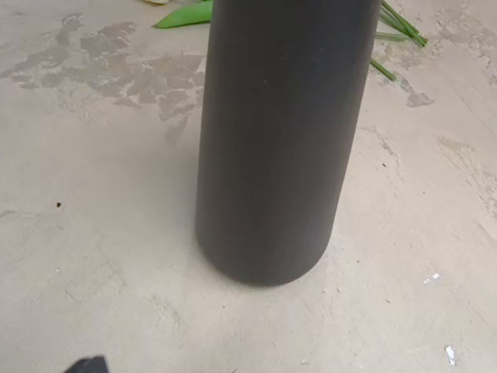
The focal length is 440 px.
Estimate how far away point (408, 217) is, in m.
0.357
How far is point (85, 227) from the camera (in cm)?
30.7
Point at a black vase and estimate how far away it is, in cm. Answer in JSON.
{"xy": [295, 13], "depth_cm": 16.8}
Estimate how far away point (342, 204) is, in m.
0.355
